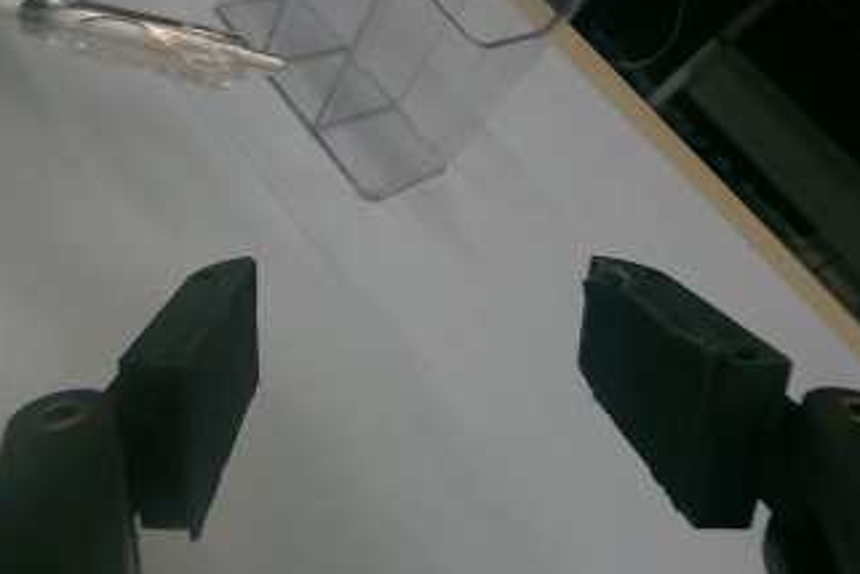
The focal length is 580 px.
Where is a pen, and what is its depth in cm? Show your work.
Pixel: (196, 54)
Edges: (77, 54), (90, 2)
Size in pixels = √((90 - 77)² + (54 - 2)²) = 54 px
Actual size ≈ 1.3 cm
Depth = focal length · actual size / size in pixels = 580 · 1.3 / 54 = 14.0 cm
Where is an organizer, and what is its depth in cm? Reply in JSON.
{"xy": [399, 30], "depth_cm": 20.3}
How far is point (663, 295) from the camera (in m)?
0.08
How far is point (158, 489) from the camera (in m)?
0.07
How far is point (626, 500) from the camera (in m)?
0.23
